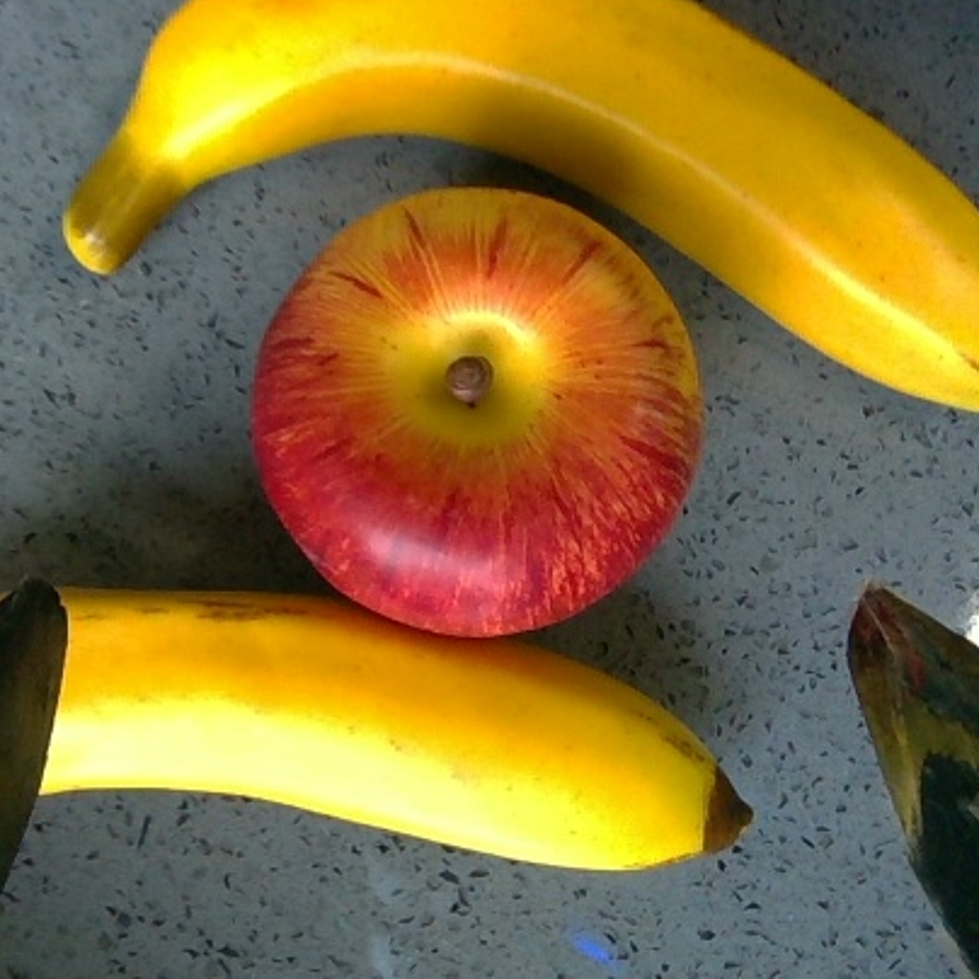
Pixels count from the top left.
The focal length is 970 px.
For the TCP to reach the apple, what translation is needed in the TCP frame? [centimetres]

Right 0.8 cm; up 0.2 cm; forward 4.7 cm.

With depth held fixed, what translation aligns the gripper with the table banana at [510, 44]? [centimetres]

Right 2.0 cm; up 3.7 cm.

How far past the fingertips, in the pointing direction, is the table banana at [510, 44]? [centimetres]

12.0 cm.

